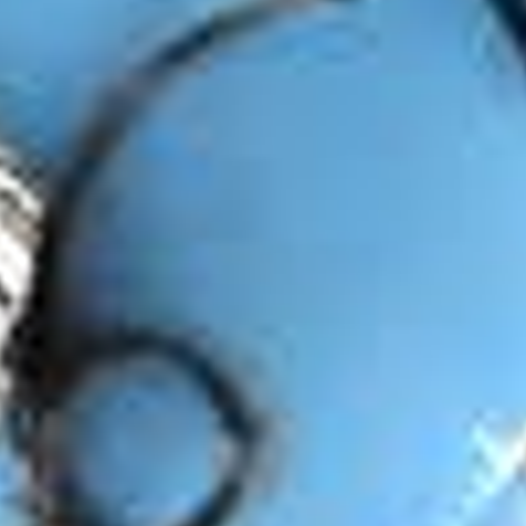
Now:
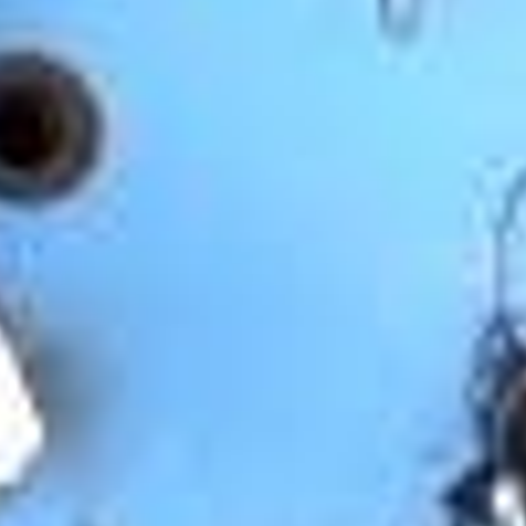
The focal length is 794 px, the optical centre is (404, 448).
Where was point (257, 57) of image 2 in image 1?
out of view
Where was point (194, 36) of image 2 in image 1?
out of view
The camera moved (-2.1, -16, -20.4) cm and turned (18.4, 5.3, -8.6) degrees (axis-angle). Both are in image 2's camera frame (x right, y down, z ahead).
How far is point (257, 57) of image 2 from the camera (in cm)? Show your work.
In image 1: out of view, so can't triangulate
Estimated depth ≈ 40.2 cm
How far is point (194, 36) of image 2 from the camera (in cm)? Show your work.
In image 1: out of view, so can't triangulate
Estimated depth ≈ 37.5 cm
